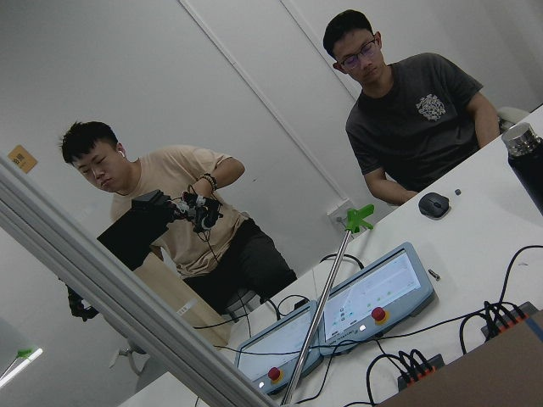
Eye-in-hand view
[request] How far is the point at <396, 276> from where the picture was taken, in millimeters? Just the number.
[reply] 924
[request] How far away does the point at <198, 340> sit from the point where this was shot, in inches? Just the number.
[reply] 21.5
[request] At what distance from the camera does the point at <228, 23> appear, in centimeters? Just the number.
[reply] 215.3
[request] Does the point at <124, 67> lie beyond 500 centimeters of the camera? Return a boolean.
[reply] false
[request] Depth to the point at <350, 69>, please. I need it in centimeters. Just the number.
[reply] 145.6
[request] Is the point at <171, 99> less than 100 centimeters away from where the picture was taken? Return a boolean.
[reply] false
